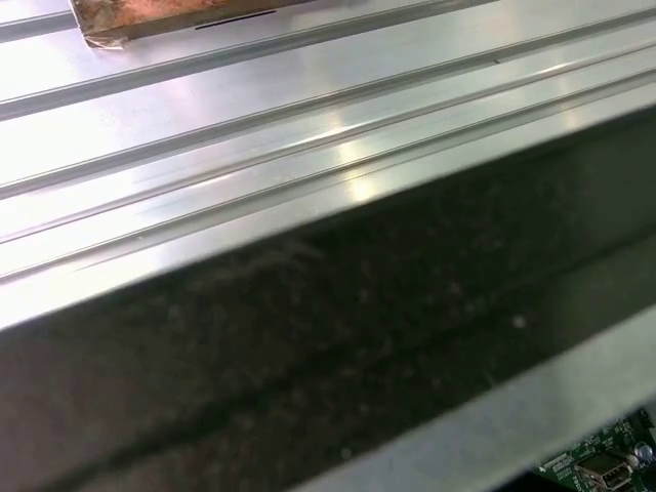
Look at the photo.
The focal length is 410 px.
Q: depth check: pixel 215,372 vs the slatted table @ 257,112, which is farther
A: The slatted table @ 257,112, it's more distant.
